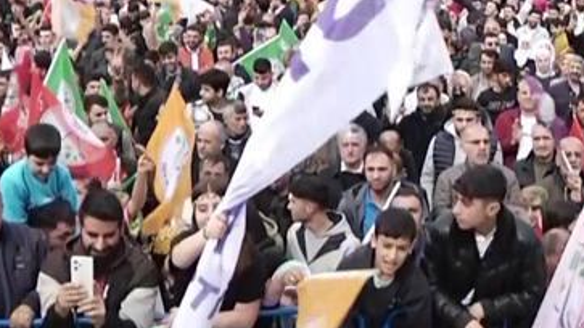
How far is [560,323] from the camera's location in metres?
4.06

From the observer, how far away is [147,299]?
4260mm

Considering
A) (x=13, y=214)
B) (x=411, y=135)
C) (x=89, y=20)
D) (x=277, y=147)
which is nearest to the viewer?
(x=277, y=147)

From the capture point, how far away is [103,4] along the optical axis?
1567cm

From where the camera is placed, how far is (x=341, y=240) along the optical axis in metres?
4.82

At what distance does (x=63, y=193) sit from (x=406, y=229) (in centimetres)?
215

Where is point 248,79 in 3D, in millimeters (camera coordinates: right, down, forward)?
(-362, -706, 9883)

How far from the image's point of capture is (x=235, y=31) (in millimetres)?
12893

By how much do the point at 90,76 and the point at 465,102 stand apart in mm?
4261

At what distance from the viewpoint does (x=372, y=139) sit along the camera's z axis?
7.22 meters

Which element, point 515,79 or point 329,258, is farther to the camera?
point 515,79

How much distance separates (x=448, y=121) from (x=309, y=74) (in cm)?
428

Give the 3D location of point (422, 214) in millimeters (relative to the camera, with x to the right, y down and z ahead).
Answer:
(620, 240, 5630)

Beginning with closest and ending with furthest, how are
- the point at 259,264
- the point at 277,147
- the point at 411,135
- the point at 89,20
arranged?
1. the point at 277,147
2. the point at 259,264
3. the point at 411,135
4. the point at 89,20

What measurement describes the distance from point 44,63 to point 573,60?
4207 millimetres

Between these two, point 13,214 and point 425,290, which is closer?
point 425,290

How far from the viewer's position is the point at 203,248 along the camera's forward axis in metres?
4.29

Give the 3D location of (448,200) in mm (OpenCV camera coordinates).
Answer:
(799, 185, 6056)

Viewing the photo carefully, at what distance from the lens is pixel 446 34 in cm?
1271

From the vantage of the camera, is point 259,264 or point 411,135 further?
point 411,135

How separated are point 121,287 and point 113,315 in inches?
6.1

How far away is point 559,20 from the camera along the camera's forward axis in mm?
13802

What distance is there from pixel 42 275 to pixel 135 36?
25.7 ft
